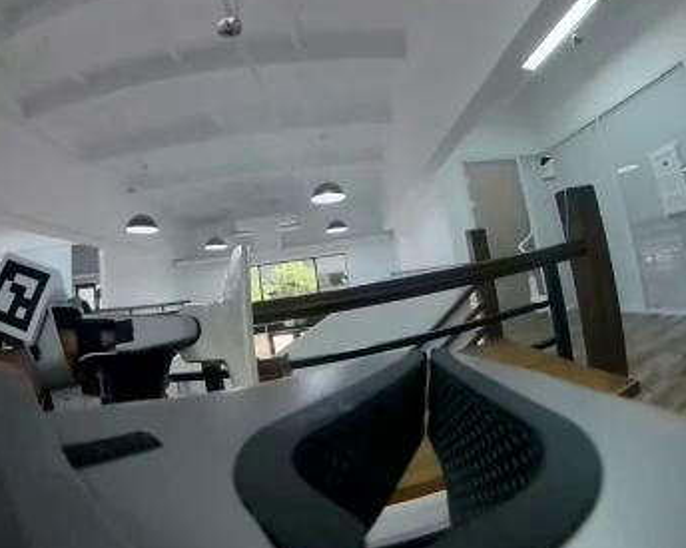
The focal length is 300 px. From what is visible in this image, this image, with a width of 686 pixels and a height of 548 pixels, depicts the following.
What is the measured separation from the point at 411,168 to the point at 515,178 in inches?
59.68

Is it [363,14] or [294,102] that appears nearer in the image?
[363,14]

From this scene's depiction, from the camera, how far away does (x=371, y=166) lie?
19.831 ft

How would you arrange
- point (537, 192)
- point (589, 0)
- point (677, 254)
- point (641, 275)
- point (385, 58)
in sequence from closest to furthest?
point (589, 0) < point (677, 254) < point (641, 275) < point (385, 58) < point (537, 192)

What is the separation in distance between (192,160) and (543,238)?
6.063m

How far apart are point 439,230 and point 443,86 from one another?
7.065 ft

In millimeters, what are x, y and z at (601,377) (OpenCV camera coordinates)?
(560, 274, 529)

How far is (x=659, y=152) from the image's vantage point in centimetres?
169.6

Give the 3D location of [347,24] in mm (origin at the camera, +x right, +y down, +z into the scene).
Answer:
(-109, -2759, 2734)

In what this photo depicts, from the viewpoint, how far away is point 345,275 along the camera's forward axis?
6.872 metres

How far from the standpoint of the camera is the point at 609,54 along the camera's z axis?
1.791 metres

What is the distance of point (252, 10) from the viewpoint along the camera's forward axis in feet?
8.100

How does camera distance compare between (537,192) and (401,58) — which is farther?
(537,192)

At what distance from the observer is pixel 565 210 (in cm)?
118.2

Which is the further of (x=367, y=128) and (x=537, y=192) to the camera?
(x=367, y=128)

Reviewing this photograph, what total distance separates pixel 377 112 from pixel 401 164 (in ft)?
3.339

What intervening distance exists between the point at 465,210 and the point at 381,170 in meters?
3.251

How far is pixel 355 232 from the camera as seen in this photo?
6753 mm

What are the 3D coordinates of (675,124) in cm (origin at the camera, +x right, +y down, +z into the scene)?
(293.6, -123.2, 141.7)

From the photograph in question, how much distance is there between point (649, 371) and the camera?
1403 mm

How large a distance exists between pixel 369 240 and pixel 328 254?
97.5 cm

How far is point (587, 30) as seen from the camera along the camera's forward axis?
1.913 metres

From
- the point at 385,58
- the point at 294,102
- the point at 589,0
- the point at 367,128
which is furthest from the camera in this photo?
the point at 367,128
